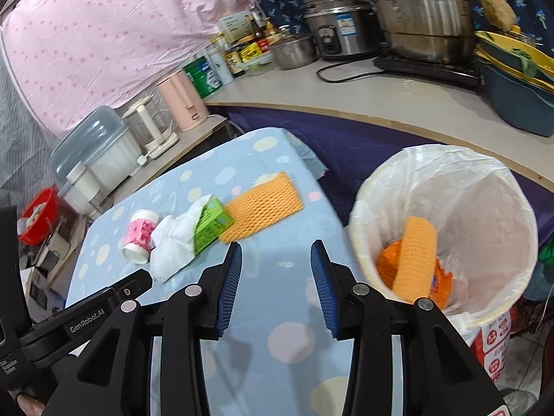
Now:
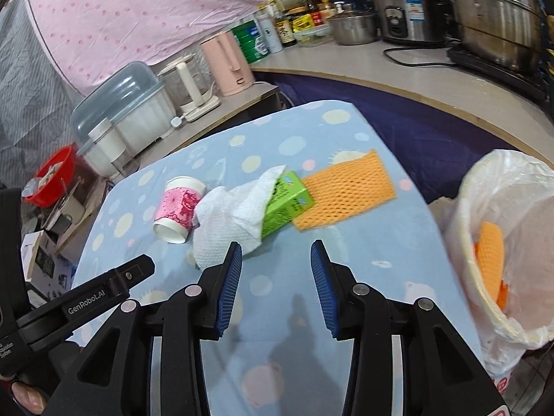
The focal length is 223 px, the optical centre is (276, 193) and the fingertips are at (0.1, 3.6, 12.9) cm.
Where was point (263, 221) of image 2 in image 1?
[194, 238]
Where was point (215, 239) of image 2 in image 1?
[164, 255]
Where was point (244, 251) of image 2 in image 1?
[185, 262]
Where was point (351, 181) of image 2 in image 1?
[261, 200]
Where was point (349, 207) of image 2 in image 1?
[260, 221]
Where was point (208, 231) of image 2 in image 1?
[160, 250]
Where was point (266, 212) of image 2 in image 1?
[195, 232]
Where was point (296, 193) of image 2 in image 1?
[216, 215]
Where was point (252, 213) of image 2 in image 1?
[185, 233]
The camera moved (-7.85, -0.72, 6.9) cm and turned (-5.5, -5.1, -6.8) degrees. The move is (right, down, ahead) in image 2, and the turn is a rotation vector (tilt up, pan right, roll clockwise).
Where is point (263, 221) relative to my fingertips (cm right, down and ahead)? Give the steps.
In image 1: (194, 238)
Lens distortion: too large to triangulate
Depth ≈ 24.0 cm
Right of the camera = (x − centre x) × depth ÷ focal length = (263 − 276) × 24.0 ÷ 223 = -1.4 cm
Down from the camera = (y − centre y) × depth ÷ focal length = (221 − 193) × 24.0 ÷ 223 = 3.0 cm
Offset = (right, down, depth) − fingertips = (-1.4, 3.0, 24.0) − (0.1, 3.6, 12.9) = (-1.5, -0.6, 11.1) cm
Between the fingers? no
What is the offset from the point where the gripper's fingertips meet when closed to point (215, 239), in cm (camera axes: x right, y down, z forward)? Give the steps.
In image 1: (164, 255)
Lens distortion: too large to triangulate
Depth ≈ 24.1 cm
Right of the camera ≈ -6.8 cm
Down from the camera ≈ 5.1 cm
Offset = (right, down, depth) − fingertips = (-6.8, 5.1, 24.1) − (0.1, 3.6, 12.9) = (-6.9, 1.5, 11.2) cm
Between the fingers? no
